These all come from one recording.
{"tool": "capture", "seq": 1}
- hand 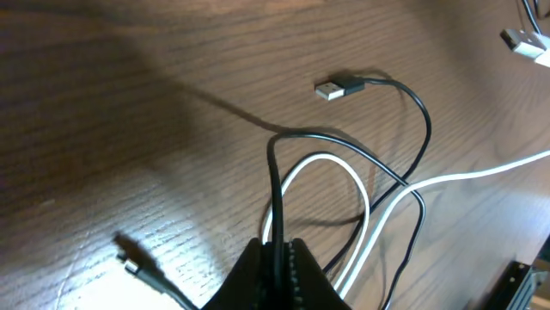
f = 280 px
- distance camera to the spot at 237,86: 14 cm
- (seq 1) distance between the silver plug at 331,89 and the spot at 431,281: 23 cm
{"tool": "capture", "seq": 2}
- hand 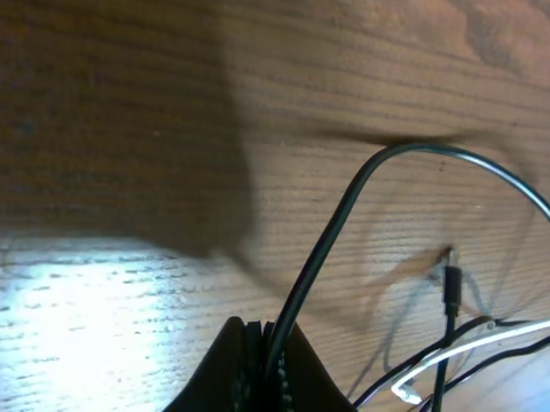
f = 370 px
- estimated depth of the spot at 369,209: 13 cm
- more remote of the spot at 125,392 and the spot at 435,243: the spot at 435,243
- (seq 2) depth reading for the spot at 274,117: 10 cm
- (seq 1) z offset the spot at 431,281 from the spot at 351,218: 8 cm
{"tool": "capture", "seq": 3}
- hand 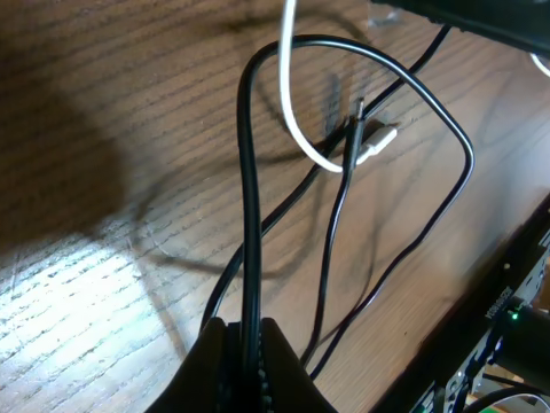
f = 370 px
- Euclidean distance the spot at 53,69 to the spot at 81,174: 3 cm
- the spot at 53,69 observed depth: 8 cm
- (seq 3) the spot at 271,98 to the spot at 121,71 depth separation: 4 cm
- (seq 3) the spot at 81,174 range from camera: 9 cm
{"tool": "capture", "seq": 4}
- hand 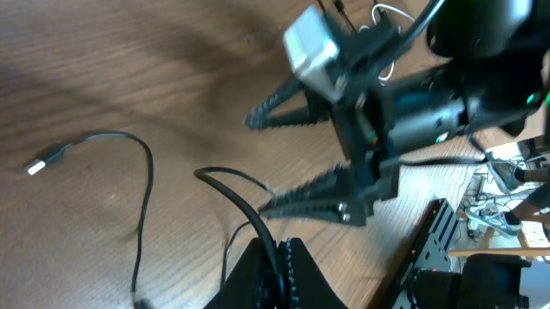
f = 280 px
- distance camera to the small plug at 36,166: 25 cm
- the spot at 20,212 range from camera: 24 cm
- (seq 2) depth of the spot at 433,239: 16 cm
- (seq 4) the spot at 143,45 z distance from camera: 33 cm
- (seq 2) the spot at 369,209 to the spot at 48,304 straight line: 10 cm
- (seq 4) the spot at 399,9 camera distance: 70 cm
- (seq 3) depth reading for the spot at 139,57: 10 cm
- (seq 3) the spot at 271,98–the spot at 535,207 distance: 42 cm
